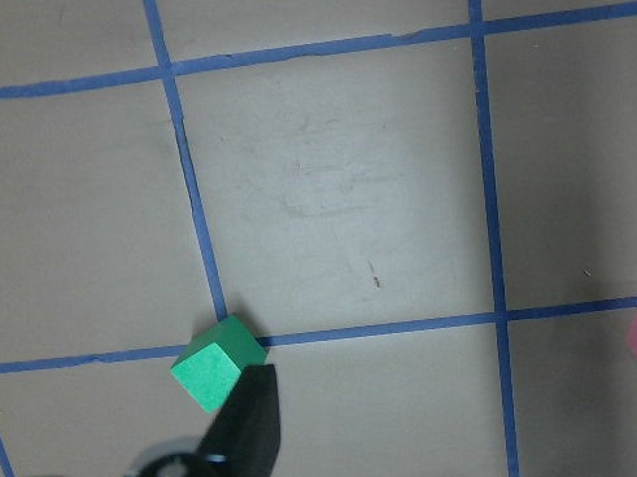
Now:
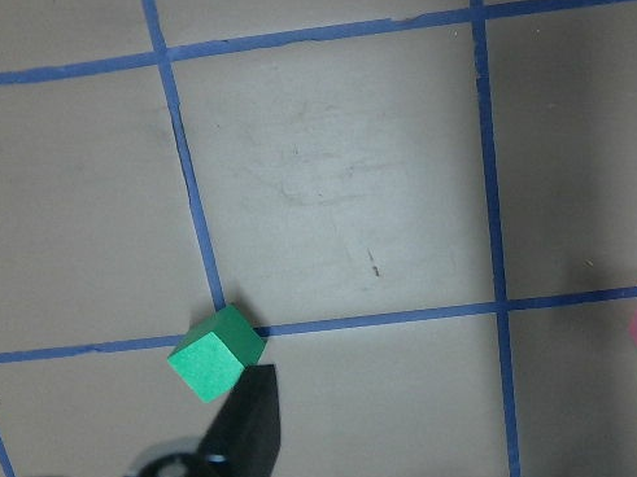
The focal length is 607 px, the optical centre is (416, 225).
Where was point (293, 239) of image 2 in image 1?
[295, 250]
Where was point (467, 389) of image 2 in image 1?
[467, 398]
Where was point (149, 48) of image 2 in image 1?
[154, 63]
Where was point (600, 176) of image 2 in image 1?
[597, 188]
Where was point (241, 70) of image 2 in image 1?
[244, 84]
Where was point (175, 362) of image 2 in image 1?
[178, 372]
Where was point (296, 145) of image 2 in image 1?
[298, 158]
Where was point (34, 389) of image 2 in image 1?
[37, 399]
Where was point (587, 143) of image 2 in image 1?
[584, 155]
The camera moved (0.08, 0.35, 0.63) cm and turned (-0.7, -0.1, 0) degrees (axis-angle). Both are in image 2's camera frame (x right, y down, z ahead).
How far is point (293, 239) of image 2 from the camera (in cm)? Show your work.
In image 1: (295, 250)
Lens distortion: small
With the camera's turn undone = (295, 250) rotated by (0.7, 0.1, 0) degrees = (296, 243)
Shift in y = 243 - 239 = 4 px, too small to triangulate
Depth by eye: about 49.9 cm
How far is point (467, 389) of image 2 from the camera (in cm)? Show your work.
In image 1: (467, 398)
Lens distortion: small
With the camera's turn undone = (467, 398) rotated by (0.7, 0.1, 0) degrees = (468, 390)
Shift in x = 468 - 467 = 1 px, too small to triangulate
Depth by eye: about 54.1 cm
